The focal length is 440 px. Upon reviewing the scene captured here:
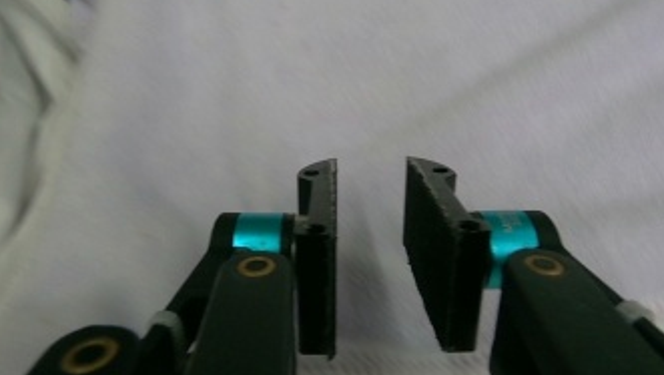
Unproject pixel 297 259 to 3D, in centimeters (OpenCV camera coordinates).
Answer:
(-0.6, 1.3, 7.8)

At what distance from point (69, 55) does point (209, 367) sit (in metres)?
0.283

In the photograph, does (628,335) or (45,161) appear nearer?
(628,335)

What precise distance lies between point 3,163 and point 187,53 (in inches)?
4.56

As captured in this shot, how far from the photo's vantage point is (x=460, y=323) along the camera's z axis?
0.265 feet

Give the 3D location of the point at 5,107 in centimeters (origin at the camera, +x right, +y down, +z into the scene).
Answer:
(-17.4, -4.3, 22.7)

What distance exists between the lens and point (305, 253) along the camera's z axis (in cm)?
7.7

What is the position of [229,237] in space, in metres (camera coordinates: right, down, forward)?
(-0.020, 0.010, 0.083)

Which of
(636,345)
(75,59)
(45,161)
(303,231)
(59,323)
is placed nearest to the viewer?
(636,345)

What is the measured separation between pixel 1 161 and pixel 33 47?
0.089 meters

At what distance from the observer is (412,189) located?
0.108 meters

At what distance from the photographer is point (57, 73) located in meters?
0.259

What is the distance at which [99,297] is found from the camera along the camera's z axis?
0.180 meters

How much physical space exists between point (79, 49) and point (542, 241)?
0.968 feet

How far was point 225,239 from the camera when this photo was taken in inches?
3.27

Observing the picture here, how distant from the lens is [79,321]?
180 mm

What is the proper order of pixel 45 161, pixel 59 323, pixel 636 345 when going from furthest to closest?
1. pixel 45 161
2. pixel 59 323
3. pixel 636 345

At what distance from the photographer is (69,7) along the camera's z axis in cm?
29.0

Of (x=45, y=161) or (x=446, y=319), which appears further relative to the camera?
(x=45, y=161)

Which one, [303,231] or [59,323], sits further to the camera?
[59,323]

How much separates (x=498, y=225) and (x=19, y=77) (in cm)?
27.3

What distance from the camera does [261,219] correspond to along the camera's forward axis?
3.38 inches
